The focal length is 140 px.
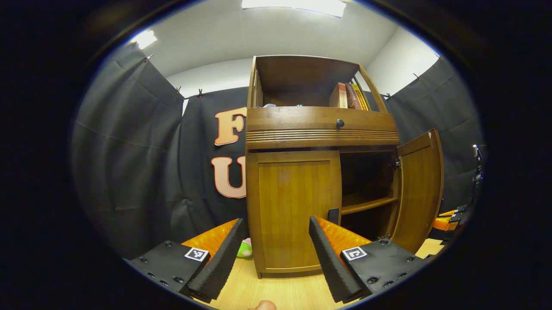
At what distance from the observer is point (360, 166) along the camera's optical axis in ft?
2.170

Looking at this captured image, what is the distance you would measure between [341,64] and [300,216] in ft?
2.960

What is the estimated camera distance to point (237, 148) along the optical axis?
939 mm

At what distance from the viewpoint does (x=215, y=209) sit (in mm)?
892

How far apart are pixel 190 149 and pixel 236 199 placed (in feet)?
1.807

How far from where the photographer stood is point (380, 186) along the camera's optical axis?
0.479 m

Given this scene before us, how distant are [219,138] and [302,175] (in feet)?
2.573

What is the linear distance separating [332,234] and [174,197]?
0.991m

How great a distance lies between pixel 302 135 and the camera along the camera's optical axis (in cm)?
38.3

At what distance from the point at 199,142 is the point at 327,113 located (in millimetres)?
940

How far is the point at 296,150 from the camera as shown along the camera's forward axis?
0.389 meters

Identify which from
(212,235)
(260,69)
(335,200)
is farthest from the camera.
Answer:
(260,69)

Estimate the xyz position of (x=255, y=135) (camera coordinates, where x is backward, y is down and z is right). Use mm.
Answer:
(-389, -70, -55)

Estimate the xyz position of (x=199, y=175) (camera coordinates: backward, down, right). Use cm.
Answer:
(-91.5, 15.8, -56.3)

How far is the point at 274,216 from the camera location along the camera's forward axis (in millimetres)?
367

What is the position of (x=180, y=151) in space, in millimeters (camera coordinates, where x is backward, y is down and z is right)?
(-877, -52, -715)

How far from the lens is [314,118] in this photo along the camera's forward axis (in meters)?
0.391

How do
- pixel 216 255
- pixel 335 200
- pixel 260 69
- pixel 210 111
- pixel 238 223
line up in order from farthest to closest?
pixel 210 111 > pixel 260 69 > pixel 335 200 > pixel 238 223 > pixel 216 255

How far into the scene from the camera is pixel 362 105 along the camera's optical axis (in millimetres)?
536

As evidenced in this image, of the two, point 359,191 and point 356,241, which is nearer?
point 356,241

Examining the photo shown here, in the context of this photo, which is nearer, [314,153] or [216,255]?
[216,255]

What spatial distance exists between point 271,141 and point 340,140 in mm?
203

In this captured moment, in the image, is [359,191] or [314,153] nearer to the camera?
[314,153]
